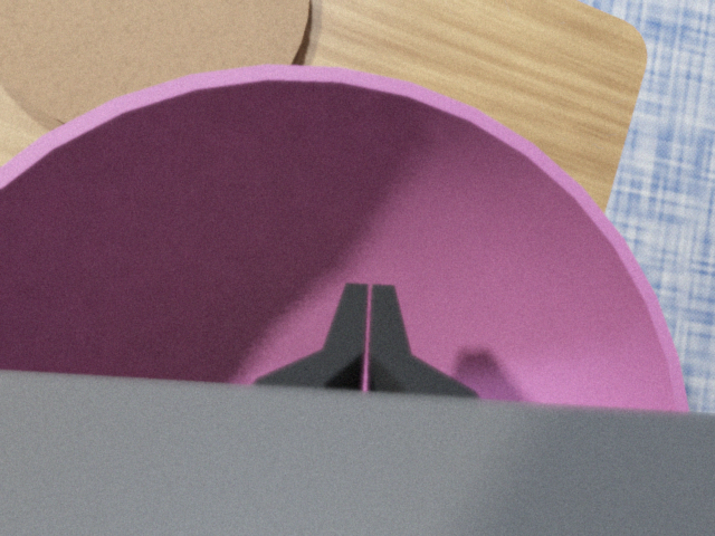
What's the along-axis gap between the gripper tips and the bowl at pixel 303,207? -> About 3.2 cm
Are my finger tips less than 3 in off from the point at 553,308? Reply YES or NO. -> YES
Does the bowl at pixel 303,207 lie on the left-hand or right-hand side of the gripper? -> Left
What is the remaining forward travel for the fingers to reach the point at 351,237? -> About 3.6 cm
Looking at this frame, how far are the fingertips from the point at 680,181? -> About 13.8 cm
